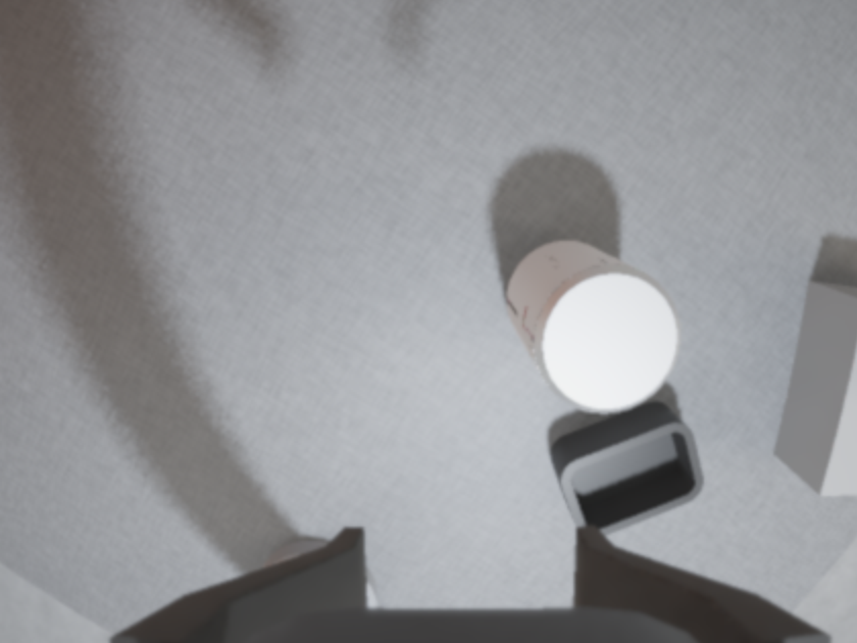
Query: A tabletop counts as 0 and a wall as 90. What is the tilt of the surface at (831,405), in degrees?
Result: Approximately 89°.
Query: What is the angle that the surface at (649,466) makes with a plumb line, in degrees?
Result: Approximately 89°.
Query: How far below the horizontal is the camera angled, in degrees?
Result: Approximately 77°.
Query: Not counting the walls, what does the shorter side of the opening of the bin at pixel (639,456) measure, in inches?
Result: Approximately 1.9 inches.
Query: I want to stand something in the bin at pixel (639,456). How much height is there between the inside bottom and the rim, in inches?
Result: Approximately 1.4 inches.
